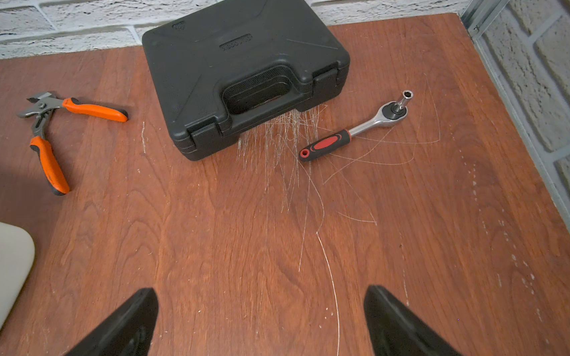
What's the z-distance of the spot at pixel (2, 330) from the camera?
22.5 cm

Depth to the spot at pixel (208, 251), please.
25.6 cm

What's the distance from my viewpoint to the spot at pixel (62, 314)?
23.1 cm

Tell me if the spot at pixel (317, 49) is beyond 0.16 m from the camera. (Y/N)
Y

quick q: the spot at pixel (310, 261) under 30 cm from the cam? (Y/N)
Y

